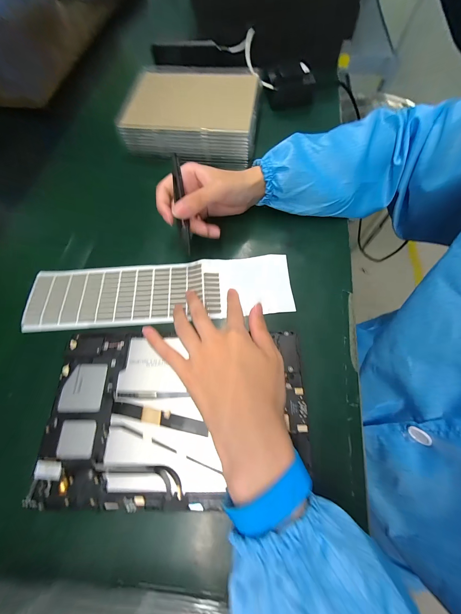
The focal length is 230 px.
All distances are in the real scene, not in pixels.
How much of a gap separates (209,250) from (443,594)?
402 mm

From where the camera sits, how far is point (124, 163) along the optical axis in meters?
0.401

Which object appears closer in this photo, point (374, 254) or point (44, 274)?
point (44, 274)

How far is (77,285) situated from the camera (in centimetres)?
30.0

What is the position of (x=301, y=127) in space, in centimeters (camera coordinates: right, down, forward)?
(14.1, -35.4, 45.3)

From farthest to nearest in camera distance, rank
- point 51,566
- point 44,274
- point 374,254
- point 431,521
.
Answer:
1. point 374,254
2. point 44,274
3. point 431,521
4. point 51,566

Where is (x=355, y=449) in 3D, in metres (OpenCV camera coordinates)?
(0.121, 0.138, 0.222)

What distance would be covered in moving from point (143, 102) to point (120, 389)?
0.494 m

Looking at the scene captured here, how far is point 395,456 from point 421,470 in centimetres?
2.6

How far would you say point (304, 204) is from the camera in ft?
1.010

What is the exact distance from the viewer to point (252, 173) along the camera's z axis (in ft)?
0.942

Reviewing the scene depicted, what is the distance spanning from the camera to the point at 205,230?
27.2 centimetres

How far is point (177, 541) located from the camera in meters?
0.235

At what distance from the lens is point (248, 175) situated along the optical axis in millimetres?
286

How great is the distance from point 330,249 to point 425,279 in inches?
4.41

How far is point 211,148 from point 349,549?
46.2cm

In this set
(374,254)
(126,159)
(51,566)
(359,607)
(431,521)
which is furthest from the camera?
(374,254)

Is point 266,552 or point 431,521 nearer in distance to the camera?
point 266,552

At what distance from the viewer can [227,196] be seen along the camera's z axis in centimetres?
26.2

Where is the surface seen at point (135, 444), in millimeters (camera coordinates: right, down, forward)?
(-87, 126, 209)

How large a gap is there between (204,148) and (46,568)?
51.2 cm

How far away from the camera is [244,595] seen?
0.140 meters

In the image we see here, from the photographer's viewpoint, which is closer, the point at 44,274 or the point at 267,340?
the point at 267,340
